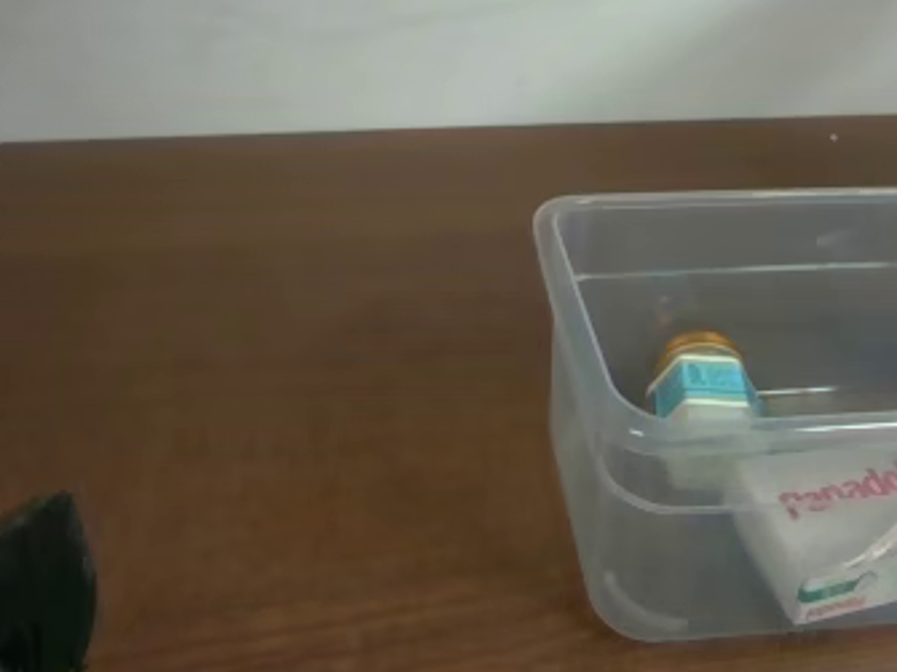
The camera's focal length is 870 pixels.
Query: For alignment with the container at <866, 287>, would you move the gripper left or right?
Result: My answer: right.
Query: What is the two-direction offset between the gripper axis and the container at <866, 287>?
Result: You'd move 14.0 cm right and 10.5 cm down.
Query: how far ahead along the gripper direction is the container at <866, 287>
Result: Estimated 23.5 cm.
